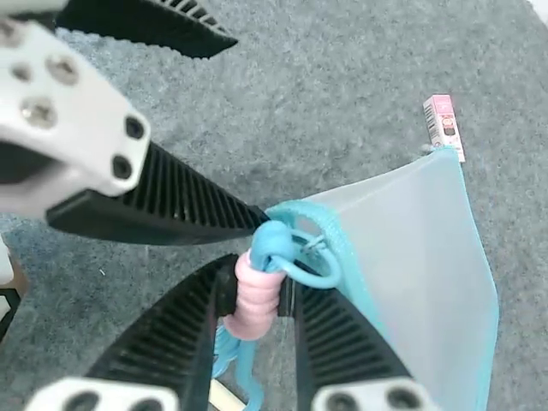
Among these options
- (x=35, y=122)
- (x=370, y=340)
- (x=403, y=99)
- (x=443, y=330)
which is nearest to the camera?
(x=35, y=122)

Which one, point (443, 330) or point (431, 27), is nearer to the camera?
point (443, 330)

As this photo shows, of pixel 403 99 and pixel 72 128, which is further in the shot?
pixel 403 99

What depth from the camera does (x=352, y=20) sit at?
33.4 cm

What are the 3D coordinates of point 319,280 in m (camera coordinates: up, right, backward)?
(-0.022, 0.011, -0.115)

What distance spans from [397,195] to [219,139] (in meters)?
0.14

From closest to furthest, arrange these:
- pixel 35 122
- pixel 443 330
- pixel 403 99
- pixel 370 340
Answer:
pixel 35 122 < pixel 370 340 < pixel 443 330 < pixel 403 99

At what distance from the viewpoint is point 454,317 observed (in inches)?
11.11

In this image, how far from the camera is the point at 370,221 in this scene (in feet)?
0.93

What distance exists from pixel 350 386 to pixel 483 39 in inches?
15.21

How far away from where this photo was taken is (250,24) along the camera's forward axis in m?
0.31

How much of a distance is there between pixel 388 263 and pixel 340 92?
14.3 centimetres

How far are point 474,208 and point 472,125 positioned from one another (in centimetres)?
7.6

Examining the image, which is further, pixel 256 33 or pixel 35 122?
pixel 256 33

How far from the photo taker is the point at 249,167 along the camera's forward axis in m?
0.28

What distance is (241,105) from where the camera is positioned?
29.7 centimetres

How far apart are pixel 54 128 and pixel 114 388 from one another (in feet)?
0.16

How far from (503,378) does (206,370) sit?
28.1 cm

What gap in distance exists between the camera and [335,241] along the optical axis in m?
0.13

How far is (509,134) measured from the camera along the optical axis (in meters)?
0.34

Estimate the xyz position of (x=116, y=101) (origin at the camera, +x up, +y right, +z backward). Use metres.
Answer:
(0.022, -0.035, -0.082)

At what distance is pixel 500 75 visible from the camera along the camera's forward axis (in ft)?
1.18

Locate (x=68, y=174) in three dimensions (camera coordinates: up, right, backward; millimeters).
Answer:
(6, -43, -78)
